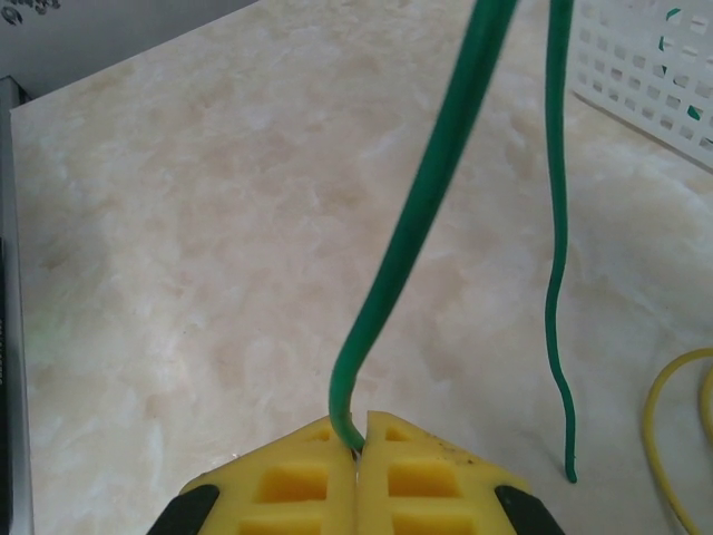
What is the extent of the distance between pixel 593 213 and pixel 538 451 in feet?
0.396

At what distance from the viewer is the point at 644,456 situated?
158mm

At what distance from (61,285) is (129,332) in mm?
64

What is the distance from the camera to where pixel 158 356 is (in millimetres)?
215

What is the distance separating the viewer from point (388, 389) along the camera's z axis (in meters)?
0.187

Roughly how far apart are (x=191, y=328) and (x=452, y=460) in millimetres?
180

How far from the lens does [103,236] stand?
269 mm

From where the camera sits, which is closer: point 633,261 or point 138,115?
point 633,261

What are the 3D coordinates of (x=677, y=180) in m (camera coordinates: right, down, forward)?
(0.162, -0.046, 0.218)

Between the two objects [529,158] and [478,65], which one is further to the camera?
[529,158]

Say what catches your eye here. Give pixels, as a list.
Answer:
- green wire [418, 223]

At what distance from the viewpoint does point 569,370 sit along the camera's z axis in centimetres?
17.8

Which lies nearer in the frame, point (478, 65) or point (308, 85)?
point (478, 65)

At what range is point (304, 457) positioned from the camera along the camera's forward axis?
2.86 inches

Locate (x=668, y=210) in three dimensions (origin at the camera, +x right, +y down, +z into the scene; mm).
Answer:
(151, -30, 210)

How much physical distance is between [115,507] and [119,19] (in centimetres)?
43.1

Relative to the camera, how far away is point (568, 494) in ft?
0.509

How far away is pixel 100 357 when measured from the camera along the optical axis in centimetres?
22.1
